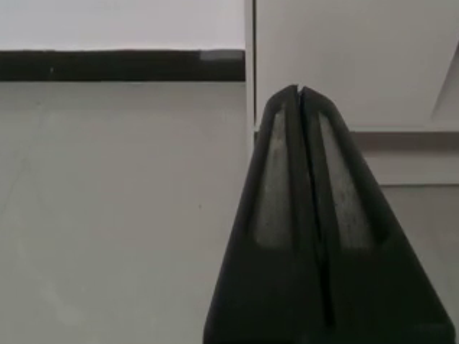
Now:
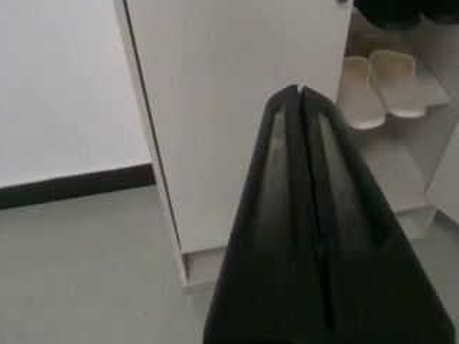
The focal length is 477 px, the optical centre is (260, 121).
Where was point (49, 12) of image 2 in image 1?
out of view
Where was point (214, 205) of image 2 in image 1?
[311, 52]
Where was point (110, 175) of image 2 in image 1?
[184, 58]
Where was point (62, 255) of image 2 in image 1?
[118, 133]
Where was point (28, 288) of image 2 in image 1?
[75, 159]
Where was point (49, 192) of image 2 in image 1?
[115, 68]
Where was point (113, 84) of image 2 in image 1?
out of view
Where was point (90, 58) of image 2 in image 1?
out of view
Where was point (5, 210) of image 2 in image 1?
[66, 82]
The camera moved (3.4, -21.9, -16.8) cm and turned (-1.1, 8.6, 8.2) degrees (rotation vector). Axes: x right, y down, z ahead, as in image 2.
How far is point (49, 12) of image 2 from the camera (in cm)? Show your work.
Match in image 1: out of view, so can't triangulate
Estimated depth ≈ 74.2 cm
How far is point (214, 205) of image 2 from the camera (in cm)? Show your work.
Match in image 1: (311, 52)
Lens distortion: small
Without the rotation = (311, 52) rotated by (1.1, -8.6, -8.2) degrees = (228, 41)
Disparity in y = 41 − 205 = -164 px
Pixels from centre = 41 − 121 = -80 px
Depth = (focal length × move down − pixels from centre × move ahead) ÷ disparity = (477 × (-21.9) − (-80) × (-16.8)) ÷ (-164) = (-10446.3 − 1344) ÷ (-164) = -11790.3 ÷ (-164) = 71.9 cm
